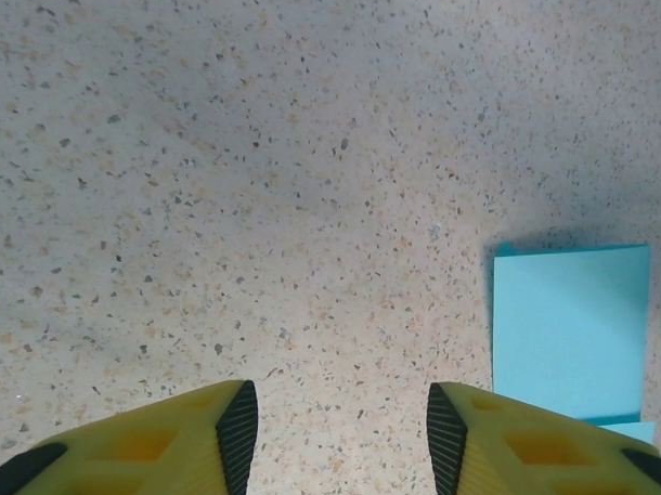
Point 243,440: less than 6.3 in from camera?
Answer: Yes
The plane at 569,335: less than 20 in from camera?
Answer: Yes
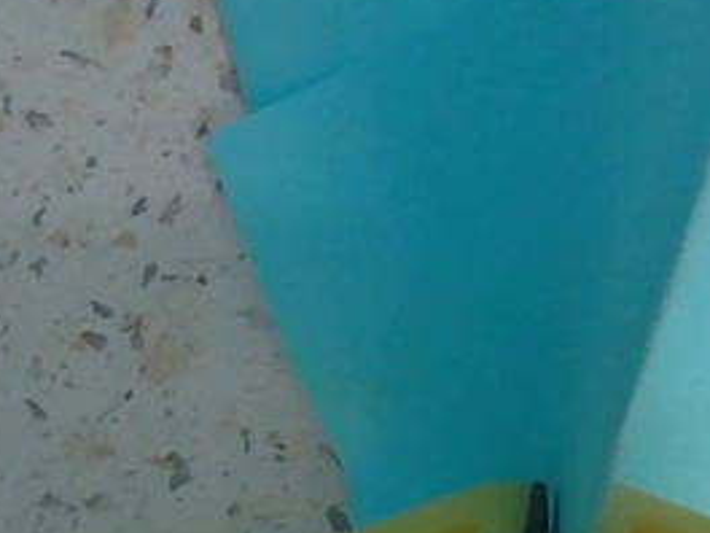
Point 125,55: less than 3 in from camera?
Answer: No
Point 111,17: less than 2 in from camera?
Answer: No
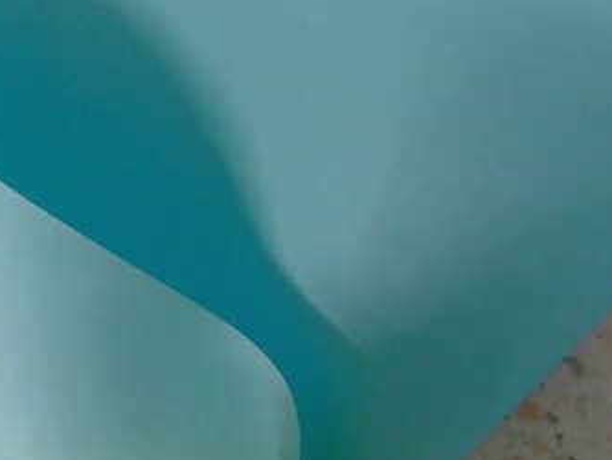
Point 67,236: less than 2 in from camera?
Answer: No
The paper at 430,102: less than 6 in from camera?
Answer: Yes
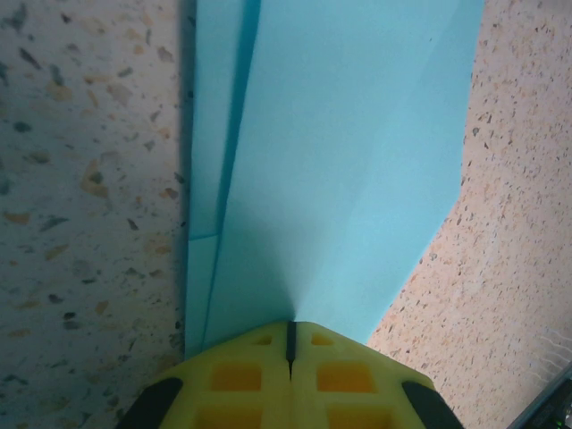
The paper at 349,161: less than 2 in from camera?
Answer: No
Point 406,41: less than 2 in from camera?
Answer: No
